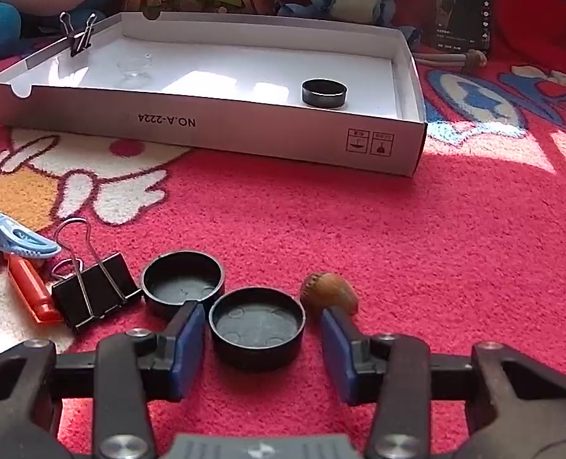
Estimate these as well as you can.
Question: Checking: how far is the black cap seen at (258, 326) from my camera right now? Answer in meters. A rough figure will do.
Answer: approximately 0.17 m

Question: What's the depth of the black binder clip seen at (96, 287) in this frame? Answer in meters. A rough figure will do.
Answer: approximately 0.18 m

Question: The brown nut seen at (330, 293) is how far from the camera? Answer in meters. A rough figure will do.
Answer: approximately 0.18 m

